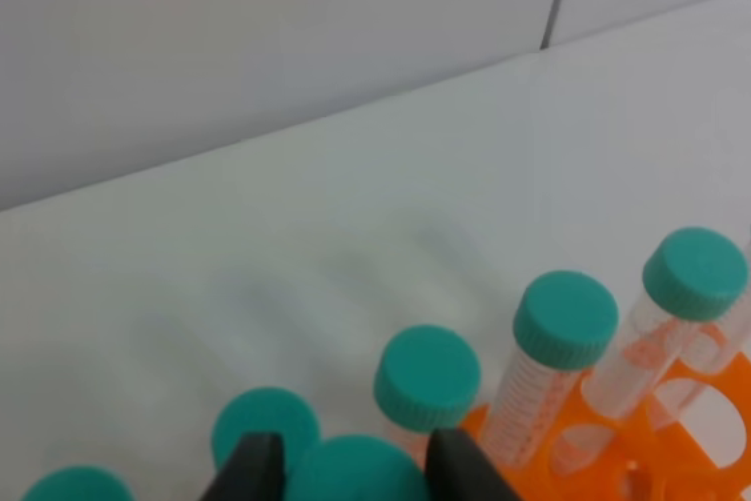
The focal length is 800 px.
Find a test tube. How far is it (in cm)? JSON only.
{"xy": [428, 373], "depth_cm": 16.2}
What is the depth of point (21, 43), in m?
0.299
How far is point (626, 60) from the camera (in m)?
0.444
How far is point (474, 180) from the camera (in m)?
0.377
